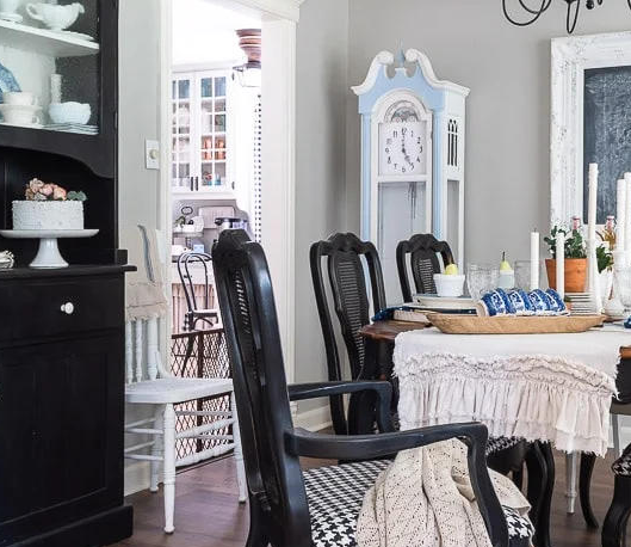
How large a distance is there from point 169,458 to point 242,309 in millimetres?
1640

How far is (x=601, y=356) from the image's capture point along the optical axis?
2.17 m

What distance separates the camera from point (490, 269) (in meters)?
2.81

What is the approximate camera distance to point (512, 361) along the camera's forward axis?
223cm

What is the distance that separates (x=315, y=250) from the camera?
3186 mm

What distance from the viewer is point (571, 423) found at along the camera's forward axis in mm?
2144

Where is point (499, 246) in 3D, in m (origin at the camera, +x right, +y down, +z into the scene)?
(0.97, -0.14, 5.09)

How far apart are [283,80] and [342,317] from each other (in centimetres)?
215

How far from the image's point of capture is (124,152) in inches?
152

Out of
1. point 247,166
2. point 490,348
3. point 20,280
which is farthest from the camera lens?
point 247,166

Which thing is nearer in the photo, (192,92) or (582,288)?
(582,288)

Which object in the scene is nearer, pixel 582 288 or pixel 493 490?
pixel 493 490

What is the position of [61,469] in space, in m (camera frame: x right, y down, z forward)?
(-0.78, 0.61, 3.02)

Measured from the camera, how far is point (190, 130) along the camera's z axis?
328 inches

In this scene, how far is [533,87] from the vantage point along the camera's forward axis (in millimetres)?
4987

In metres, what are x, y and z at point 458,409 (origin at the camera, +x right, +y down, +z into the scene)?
(0.34, 0.32, 2.29)

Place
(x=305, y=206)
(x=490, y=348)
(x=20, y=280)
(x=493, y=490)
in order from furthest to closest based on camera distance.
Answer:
(x=305, y=206), (x=20, y=280), (x=490, y=348), (x=493, y=490)

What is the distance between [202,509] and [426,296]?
1326 mm

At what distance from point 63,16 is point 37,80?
253mm

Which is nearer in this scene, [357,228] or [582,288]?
[582,288]

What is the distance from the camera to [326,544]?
1800 mm

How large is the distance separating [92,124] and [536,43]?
2638 millimetres

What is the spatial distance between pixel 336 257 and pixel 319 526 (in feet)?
5.07
